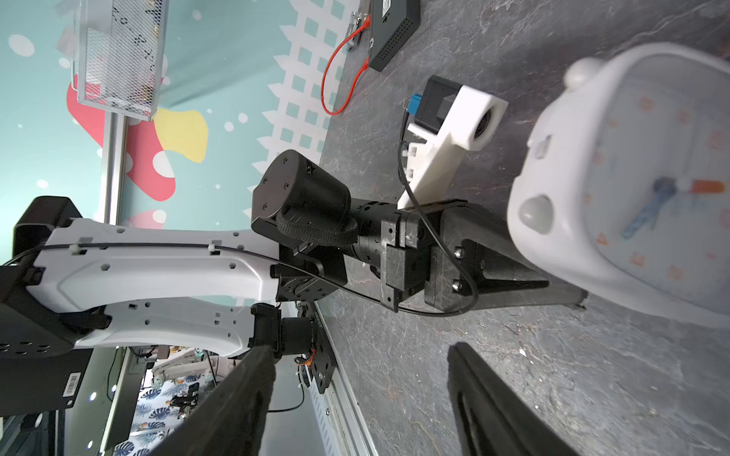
How far into the scene is pixel (298, 402), counting from the camera? (Unit: cm) Number only.
Answer:
54.3
How far into the scene is pixel (215, 411), counting from the camera? (Unit: cm) Number only.
Answer:
6.0
How far into the scene is pixel (385, 295), counting from the camera? (Unit: cm) Number only.
Answer:
17.1
How far into the scene is pixel (427, 439), counting from the camera? (Unit: cm) Number only.
Answer:
24.6
How far into the scene is pixel (436, 160), counting from the camera? (Unit: cm) Number only.
Answer:
17.0
How far into the scene is pixel (223, 260), counting from the camera? (Unit: cm) Number only.
Answer:
23.9
How far away does pixel (170, 176) sit from the point where this was shot? (Unit: cm) Number only.
Answer:
58.3
Length of the straight line joining pixel (427, 439) and pixel (215, 411)? (Unit: cm) Number only.
Answer:
26.1
